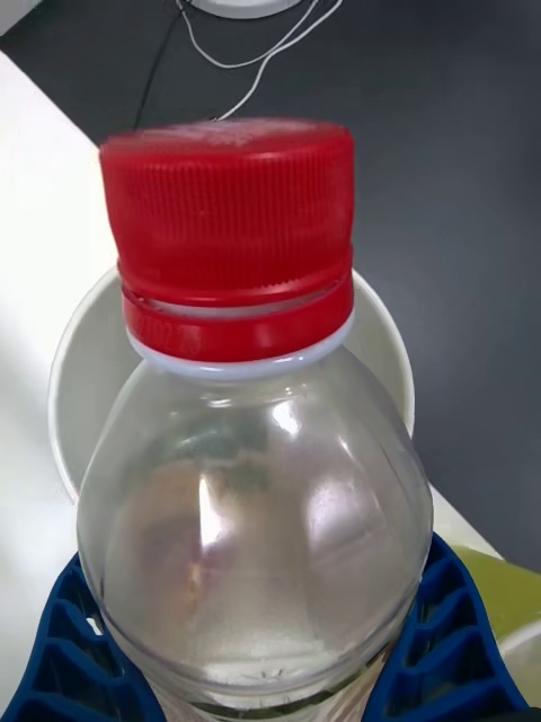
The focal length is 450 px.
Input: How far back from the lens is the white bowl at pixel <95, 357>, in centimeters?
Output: The white bowl at pixel <95, 357> has a depth from the camera of 28.8 cm.
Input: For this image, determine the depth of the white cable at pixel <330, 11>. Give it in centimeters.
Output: The white cable at pixel <330, 11> has a depth from the camera of 139.6 cm.
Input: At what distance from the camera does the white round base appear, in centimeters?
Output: Seen from the camera, the white round base lies at a depth of 137.2 cm.
